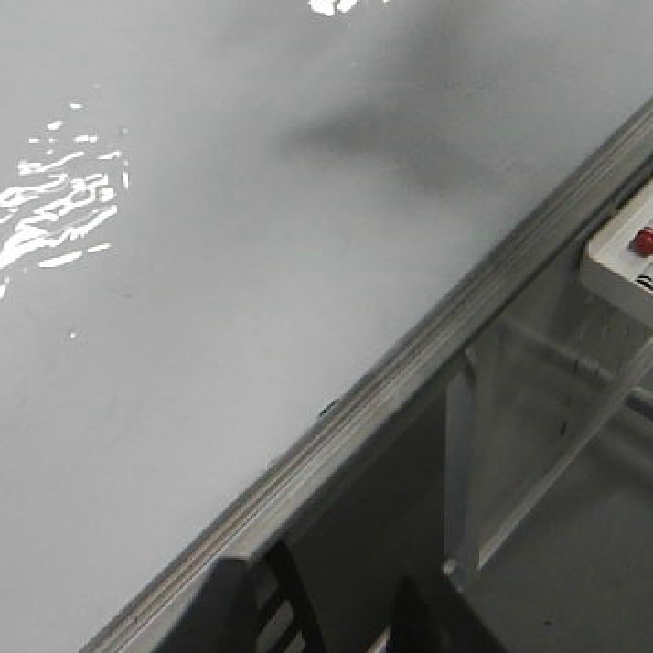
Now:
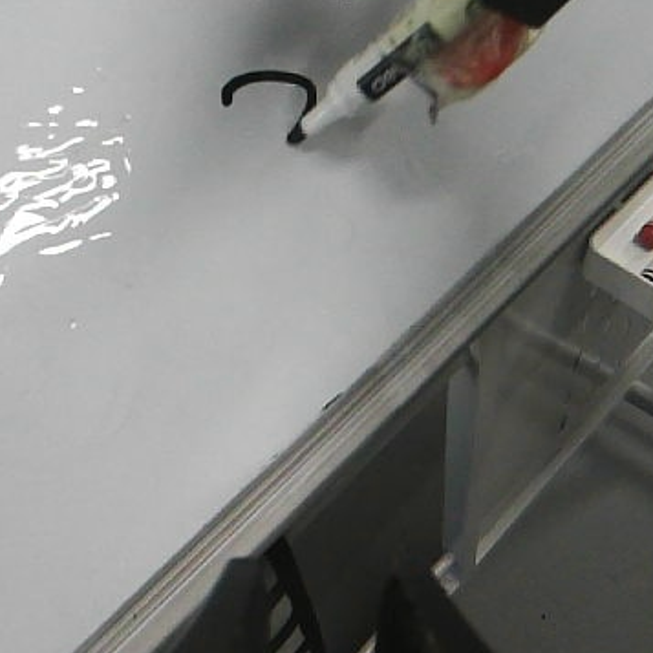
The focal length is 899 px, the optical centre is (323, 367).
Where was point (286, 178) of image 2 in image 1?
[282, 191]
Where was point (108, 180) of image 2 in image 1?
[107, 193]
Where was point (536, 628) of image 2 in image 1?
[541, 634]
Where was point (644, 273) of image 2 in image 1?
[639, 279]
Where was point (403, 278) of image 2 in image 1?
[398, 286]
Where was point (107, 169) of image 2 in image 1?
[105, 182]
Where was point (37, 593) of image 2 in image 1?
[39, 598]
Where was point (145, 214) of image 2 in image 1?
[143, 226]
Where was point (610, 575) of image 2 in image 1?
[613, 580]
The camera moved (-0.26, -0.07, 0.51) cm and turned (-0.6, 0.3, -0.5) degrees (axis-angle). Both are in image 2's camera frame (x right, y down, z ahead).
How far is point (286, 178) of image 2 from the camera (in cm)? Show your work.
In image 1: (282, 191)
Lens distortion: small
Without the rotation = (282, 191) rotated by (0.6, -0.3, 0.5) degrees = (279, 181)
Shift in x = 279 − 286 = -7 px, too small to triangulate
Depth ≈ 29.0 cm
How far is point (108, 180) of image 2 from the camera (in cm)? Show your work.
In image 1: (107, 193)
Lens distortion: small
Without the rotation = (107, 193) rotated by (0.6, -0.3, 0.5) degrees = (103, 181)
Shift in x = 103 − 108 = -5 px, too small to triangulate
Depth ≈ 26.0 cm
